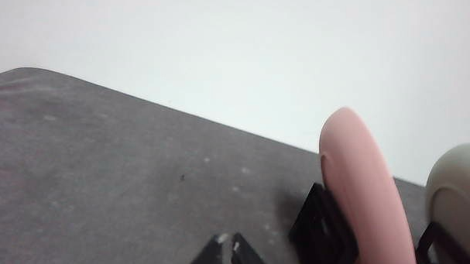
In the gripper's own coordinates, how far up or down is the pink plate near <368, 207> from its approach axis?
Move 0.056 m down.
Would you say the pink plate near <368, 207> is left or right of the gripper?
Looks like right.
